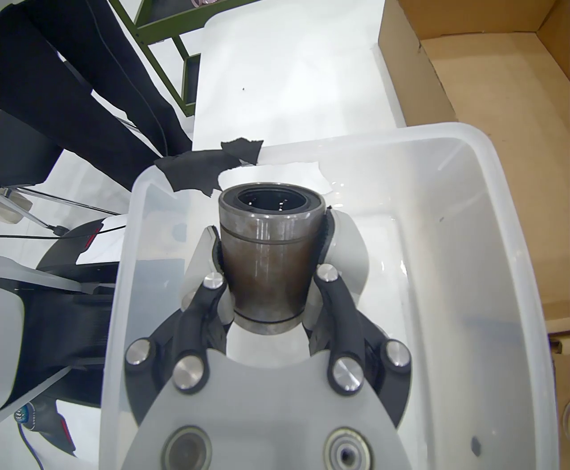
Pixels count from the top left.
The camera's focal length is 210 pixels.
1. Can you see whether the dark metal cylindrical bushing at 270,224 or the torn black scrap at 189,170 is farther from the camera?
the torn black scrap
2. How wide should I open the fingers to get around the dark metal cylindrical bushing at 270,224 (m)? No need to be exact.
0.04 m
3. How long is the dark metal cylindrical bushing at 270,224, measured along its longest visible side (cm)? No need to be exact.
8 cm
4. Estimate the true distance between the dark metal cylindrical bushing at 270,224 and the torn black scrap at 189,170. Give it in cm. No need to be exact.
7 cm
